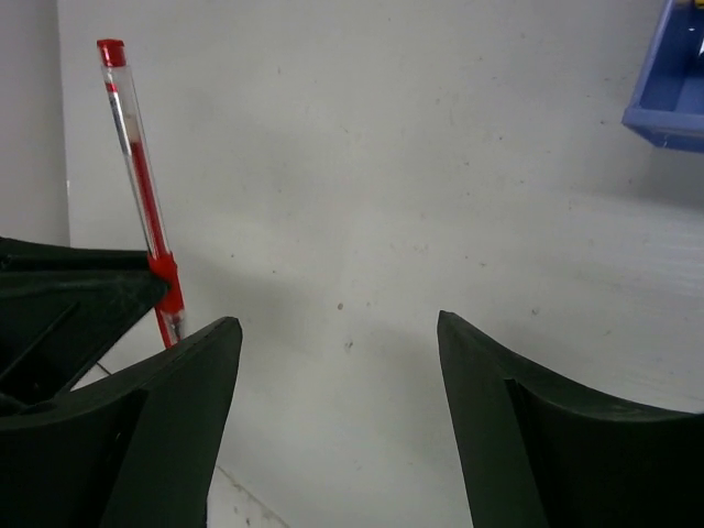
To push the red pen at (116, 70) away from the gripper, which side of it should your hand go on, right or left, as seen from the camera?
right

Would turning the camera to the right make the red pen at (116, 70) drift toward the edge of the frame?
yes

